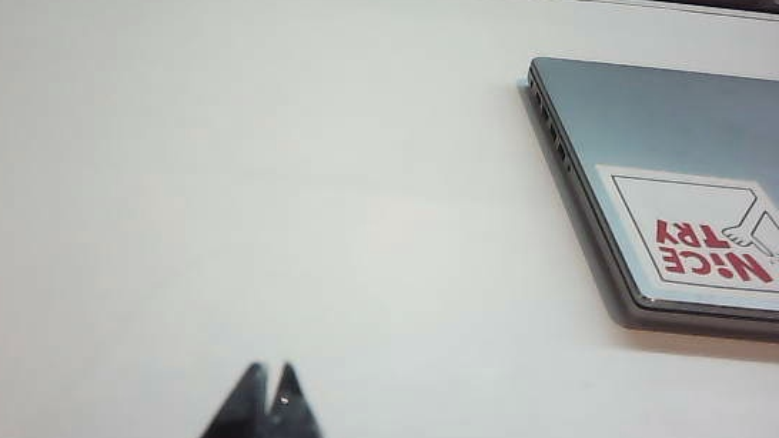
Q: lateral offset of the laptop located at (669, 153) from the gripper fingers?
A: 0.200 m right
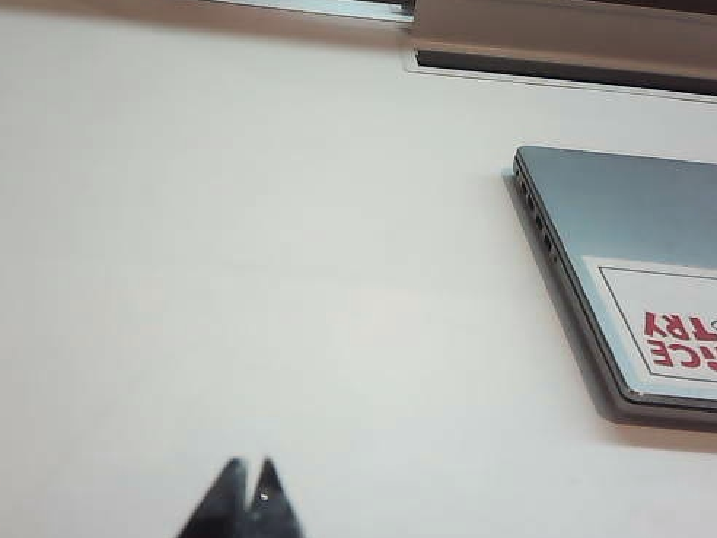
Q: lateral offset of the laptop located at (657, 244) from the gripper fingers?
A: 0.200 m right
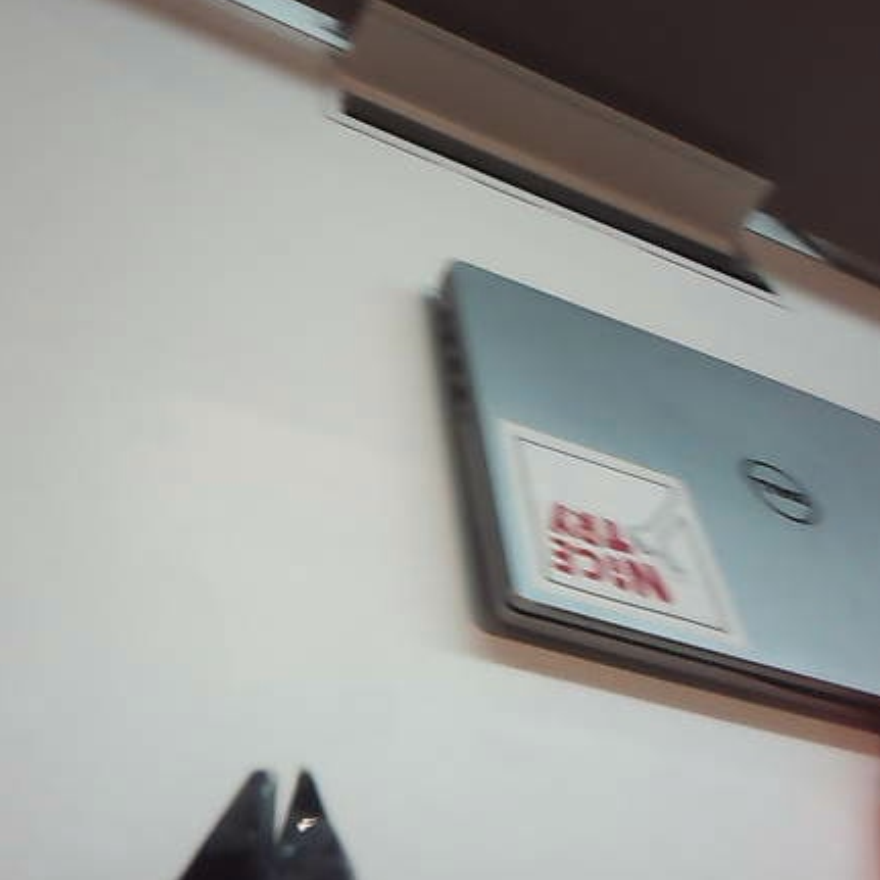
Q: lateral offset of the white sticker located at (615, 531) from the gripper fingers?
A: 0.099 m right
